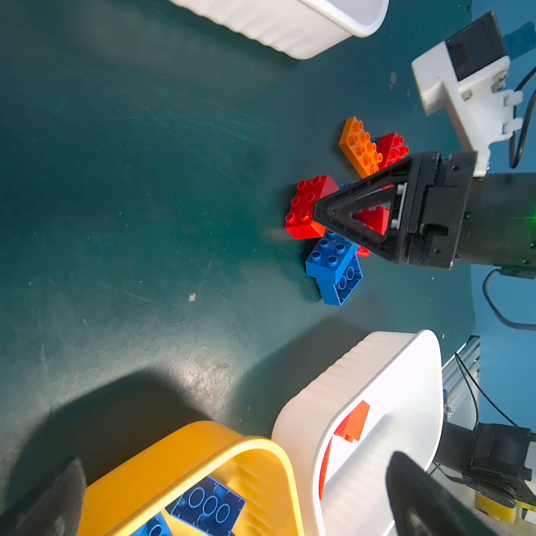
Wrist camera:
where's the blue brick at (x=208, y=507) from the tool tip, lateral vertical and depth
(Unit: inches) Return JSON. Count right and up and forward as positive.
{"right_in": -0.7, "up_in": -5.6, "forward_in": 2.7}

